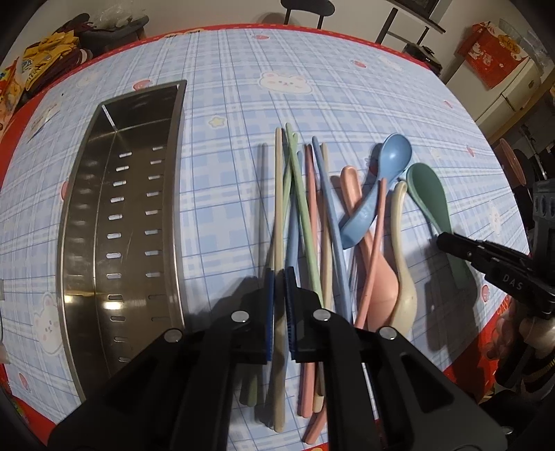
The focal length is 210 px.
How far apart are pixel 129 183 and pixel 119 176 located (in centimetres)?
1.6

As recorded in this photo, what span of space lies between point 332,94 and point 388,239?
0.189m

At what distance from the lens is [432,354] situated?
0.136 metres

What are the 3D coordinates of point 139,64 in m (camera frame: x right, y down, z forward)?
(-0.219, -0.251, 0.212)

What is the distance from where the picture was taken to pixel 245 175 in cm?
16.8

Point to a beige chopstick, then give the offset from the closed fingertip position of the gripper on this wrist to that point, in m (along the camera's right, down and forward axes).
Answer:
(278, 194), offset (0.001, -0.057, 0.034)

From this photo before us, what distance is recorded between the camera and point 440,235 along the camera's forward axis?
6.52 inches

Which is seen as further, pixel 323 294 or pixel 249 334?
pixel 323 294

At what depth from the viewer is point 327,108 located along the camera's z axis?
0.706 feet

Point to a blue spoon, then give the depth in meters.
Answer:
(377, 187), 0.161 meters

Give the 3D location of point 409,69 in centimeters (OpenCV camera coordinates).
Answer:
(32.2, -37.5, 34.7)

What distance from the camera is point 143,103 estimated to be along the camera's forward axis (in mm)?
148

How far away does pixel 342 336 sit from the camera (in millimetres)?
66

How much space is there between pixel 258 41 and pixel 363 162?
11.11 inches

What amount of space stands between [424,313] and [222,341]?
0.182 m

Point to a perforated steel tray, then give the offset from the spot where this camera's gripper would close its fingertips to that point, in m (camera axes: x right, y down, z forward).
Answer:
(117,222), offset (-0.128, -0.035, 0.006)

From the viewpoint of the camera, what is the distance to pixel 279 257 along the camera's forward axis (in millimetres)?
144

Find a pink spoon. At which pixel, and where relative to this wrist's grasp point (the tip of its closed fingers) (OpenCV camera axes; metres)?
(376, 277), offset (0.072, 0.005, 0.010)

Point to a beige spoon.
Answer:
(402, 263)

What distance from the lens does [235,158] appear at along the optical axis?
0.172 meters

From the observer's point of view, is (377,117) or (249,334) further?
(377,117)

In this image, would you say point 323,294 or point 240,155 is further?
point 240,155
